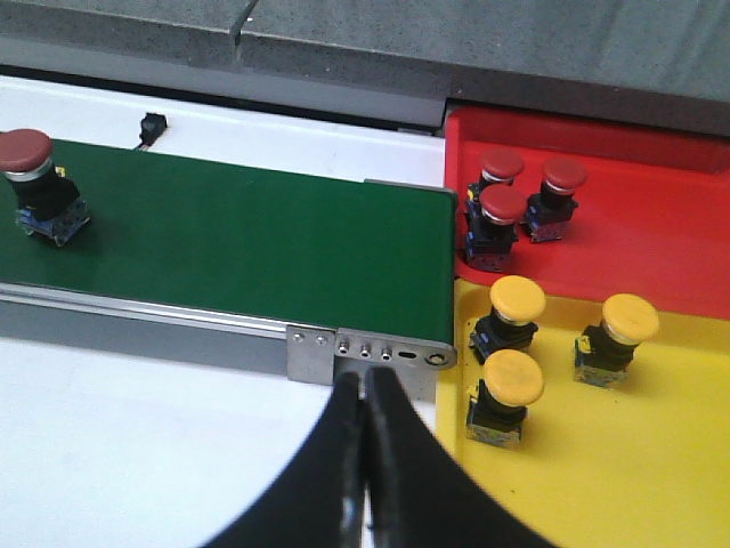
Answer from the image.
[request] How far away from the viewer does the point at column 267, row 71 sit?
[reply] 59.1 centimetres.
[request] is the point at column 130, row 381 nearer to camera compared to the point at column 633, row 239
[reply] Yes.
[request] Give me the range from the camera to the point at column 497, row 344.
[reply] 40.0 centimetres.
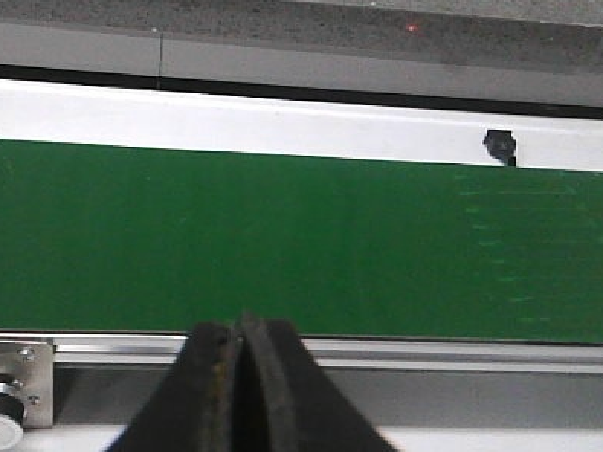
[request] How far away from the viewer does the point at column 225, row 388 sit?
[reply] 9.2 centimetres.
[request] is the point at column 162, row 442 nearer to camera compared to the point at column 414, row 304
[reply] Yes.
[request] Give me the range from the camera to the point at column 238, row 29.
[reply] 60.7 centimetres.
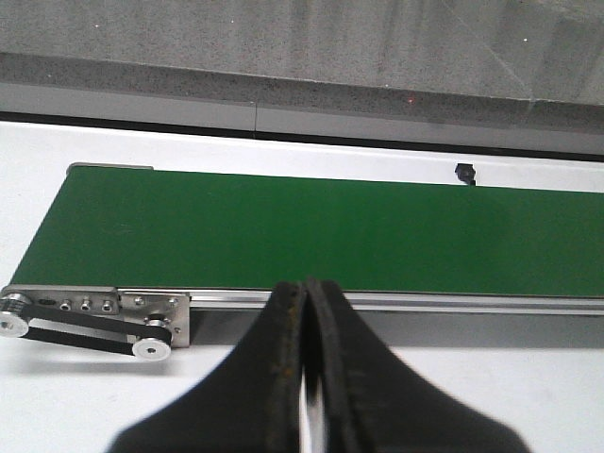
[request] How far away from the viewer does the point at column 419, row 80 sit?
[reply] 63.3 centimetres.
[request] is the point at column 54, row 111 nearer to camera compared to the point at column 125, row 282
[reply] No.
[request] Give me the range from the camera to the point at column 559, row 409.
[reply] 38.1 centimetres.
